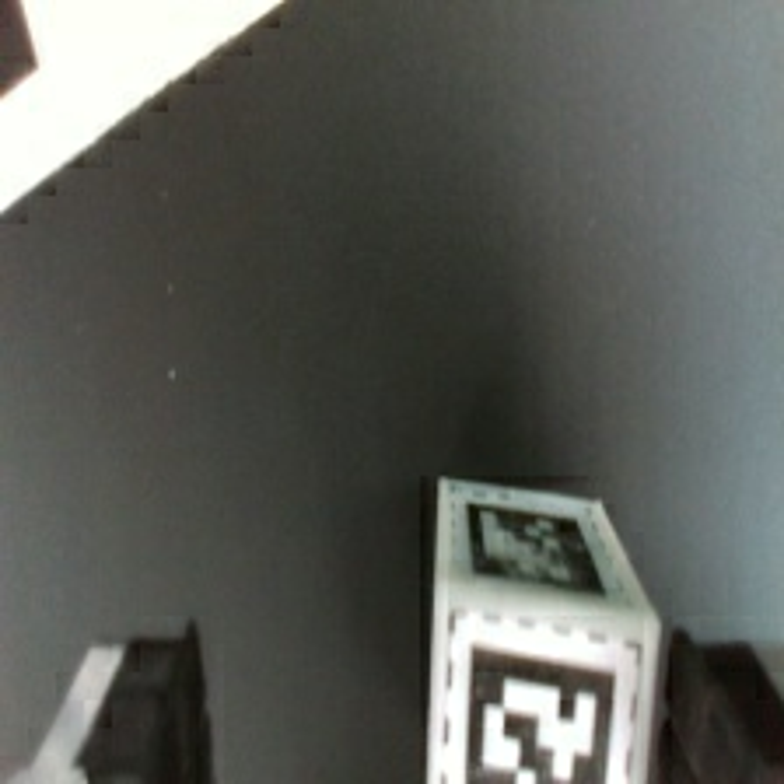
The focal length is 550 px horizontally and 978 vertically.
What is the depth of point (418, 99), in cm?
10.0
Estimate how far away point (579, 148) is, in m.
0.10
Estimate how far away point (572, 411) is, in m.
0.10
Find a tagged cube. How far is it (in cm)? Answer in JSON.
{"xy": [544, 649], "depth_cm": 7.8}
